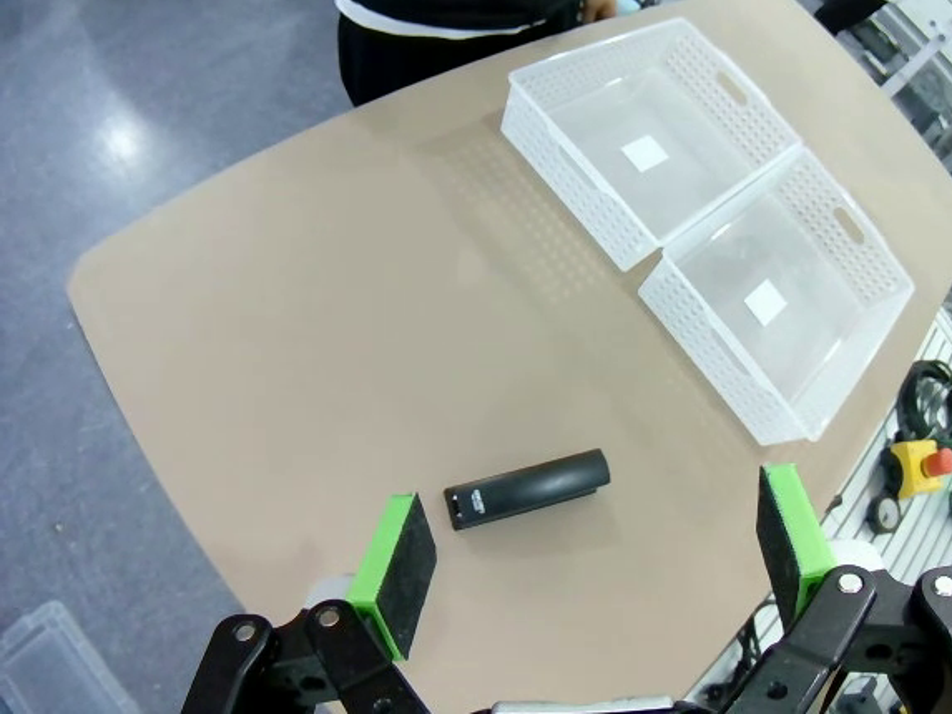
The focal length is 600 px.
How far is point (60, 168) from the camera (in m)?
1.277
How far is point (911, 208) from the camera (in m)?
0.803
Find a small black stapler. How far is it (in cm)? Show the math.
Position in the image: (527, 489)
Opposite edges: (449, 510), (608, 468)
Size in the image = √((608 − 449)² + (510 − 468)²) = 164 px
Real size ≈ 11.9 cm
Distance from the camera = focal length × real size ÷ size in the image = 600 × 11.9 ÷ 164 = 43.5 cm
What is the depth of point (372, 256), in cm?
49.4
